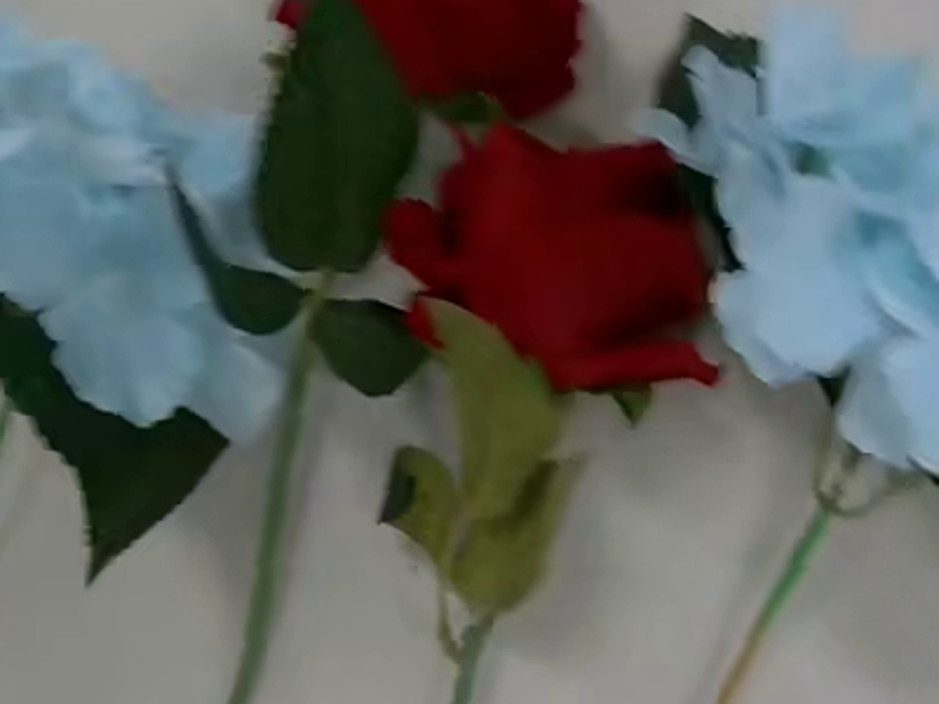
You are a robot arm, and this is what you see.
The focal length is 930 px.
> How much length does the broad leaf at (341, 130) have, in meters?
0.05 m.
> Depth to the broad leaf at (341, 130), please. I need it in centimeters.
20 cm.
